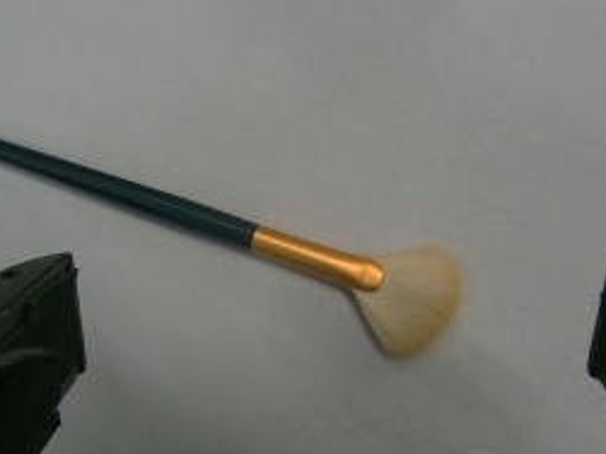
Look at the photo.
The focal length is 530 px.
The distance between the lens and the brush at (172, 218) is 14.3cm.
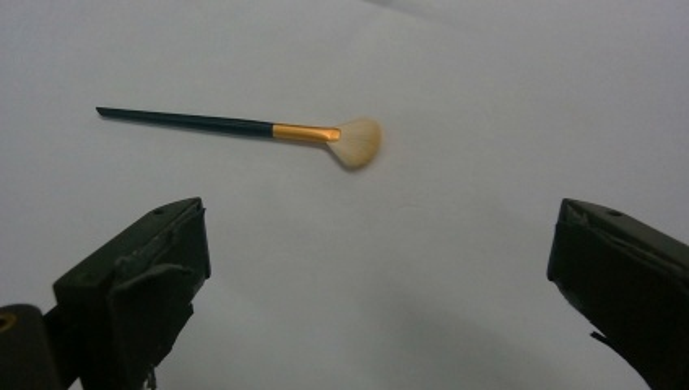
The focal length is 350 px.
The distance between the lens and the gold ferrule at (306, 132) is 18.3cm.
